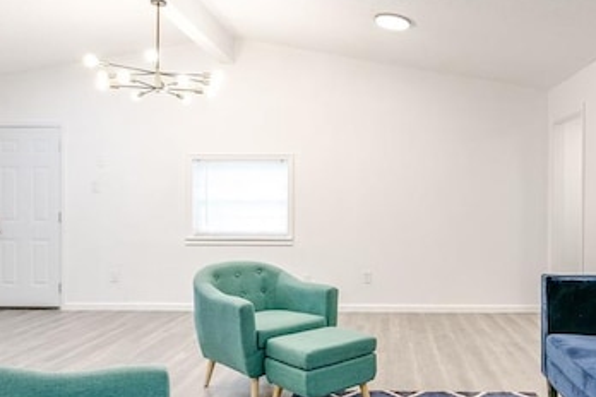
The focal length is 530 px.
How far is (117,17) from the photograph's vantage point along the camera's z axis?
491 cm

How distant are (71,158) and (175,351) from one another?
2.87 metres

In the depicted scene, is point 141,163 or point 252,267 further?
point 141,163

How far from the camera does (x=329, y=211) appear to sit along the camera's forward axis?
569cm

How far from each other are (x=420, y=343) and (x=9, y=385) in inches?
128

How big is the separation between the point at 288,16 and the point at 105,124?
8.40 ft

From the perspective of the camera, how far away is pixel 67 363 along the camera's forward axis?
409 centimetres

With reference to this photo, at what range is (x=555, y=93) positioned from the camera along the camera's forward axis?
5.11m

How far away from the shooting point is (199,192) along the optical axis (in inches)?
236

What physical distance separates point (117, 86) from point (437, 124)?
310 cm

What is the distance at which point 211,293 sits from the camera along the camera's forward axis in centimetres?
332

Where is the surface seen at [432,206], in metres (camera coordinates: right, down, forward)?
(1.46, 0.08, 5.50)

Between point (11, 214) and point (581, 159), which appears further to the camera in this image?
point (11, 214)

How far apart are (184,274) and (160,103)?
1.88 meters

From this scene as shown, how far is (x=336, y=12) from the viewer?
14.1 feet

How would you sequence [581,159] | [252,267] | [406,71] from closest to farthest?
[252,267] < [581,159] < [406,71]

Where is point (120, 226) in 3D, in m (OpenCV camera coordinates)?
(-1.90, 0.32, 6.07)

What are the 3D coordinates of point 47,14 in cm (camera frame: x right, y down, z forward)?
(-203, -151, 472)

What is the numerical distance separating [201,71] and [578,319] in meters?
4.64

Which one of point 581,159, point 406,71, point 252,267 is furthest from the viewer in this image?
point 406,71

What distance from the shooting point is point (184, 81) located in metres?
5.40

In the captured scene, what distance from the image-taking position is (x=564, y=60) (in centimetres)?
431

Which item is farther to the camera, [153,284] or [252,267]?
[153,284]
